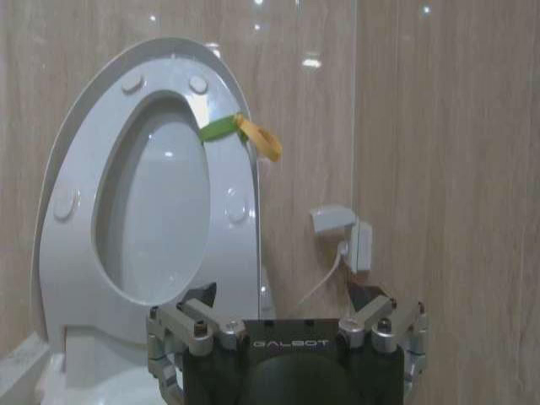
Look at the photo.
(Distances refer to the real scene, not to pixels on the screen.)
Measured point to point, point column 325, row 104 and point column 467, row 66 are 45.2cm apart.
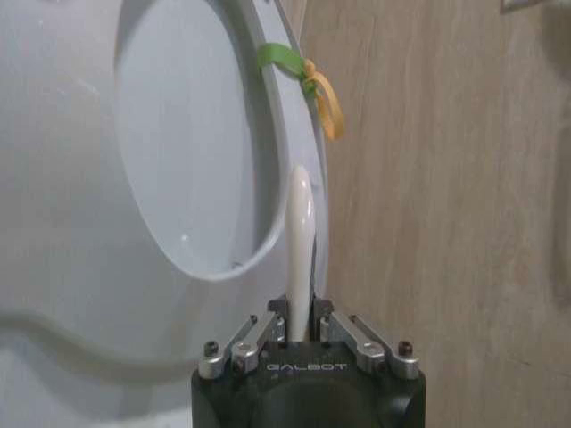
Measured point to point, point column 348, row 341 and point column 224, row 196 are 26.6cm apart.
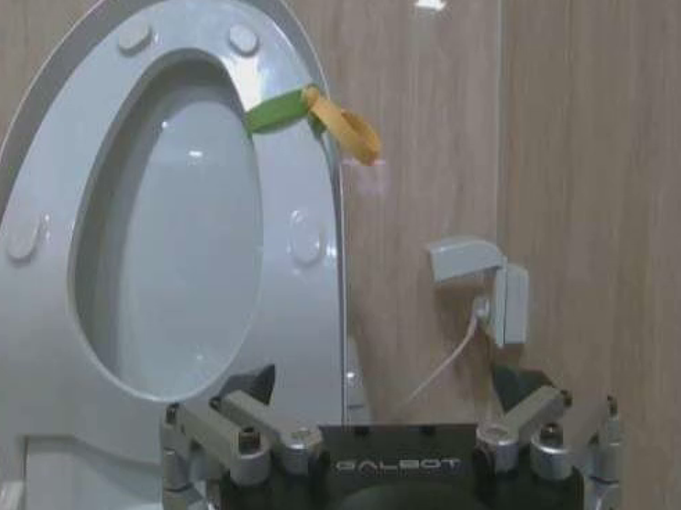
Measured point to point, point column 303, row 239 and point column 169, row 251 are 18.5cm apart.
